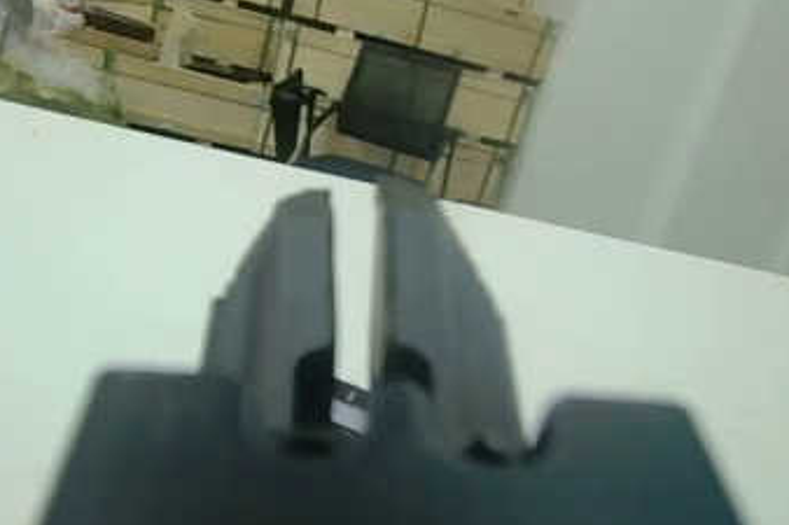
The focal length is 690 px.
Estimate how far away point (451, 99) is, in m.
3.03
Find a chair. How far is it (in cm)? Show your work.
Location: (393, 113)
Endpoints: (273, 94), (446, 124)
Span in pixels = √((446 - 273)² + (124 - 94)²) = 176 px
Physical span ≈ 76.7 cm
Distance from the camera = focal length · physical span / span in pixels = 690 · 76.7 / 176 = 300.7 cm
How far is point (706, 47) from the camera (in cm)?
297.9
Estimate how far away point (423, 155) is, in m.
3.08
